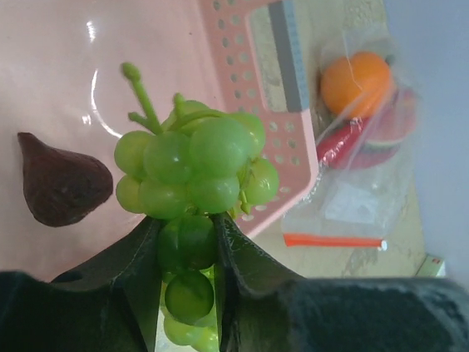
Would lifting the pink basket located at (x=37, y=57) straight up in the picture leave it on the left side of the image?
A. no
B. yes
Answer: B.
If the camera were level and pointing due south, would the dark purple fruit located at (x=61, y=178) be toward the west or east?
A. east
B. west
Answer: A.
